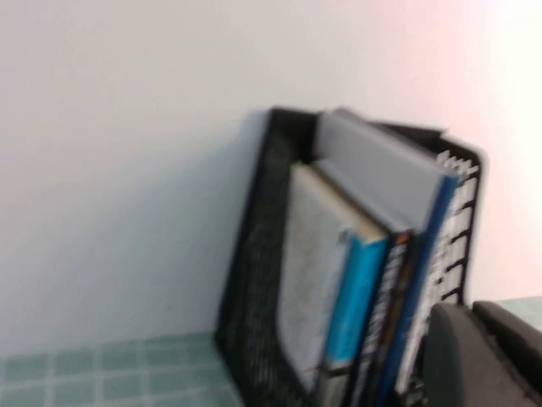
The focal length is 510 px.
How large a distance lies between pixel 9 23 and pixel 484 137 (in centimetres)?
57.1

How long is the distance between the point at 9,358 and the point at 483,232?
25.42 inches

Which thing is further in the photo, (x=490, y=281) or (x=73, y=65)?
(x=490, y=281)

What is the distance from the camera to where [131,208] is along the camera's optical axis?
1.829ft

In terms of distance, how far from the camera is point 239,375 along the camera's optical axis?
58.7 centimetres

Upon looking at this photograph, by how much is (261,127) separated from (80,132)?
188 millimetres

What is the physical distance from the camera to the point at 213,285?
25.03 inches

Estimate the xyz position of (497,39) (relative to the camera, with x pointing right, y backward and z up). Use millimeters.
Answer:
(274, -633, 206)

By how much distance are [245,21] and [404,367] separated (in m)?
0.364

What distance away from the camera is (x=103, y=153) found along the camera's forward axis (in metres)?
0.524

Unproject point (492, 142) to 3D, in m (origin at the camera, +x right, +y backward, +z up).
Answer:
(0.297, -0.702, 0.089)

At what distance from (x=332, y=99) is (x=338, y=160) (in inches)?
4.16

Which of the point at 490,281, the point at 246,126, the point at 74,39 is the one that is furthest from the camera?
the point at 490,281

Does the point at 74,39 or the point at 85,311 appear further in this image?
the point at 85,311

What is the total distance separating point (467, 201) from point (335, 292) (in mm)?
269

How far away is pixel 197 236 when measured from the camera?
601mm

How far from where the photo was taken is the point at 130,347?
0.618m

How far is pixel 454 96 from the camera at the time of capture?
0.647 meters

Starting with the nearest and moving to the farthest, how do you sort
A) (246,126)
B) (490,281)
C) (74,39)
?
(74,39) < (246,126) < (490,281)

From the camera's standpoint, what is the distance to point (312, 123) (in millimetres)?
562

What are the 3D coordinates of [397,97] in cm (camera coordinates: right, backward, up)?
(15.0, -62.0, 13.4)

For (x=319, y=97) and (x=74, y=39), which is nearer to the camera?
(x=74, y=39)

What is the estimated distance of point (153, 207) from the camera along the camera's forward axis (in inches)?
22.28
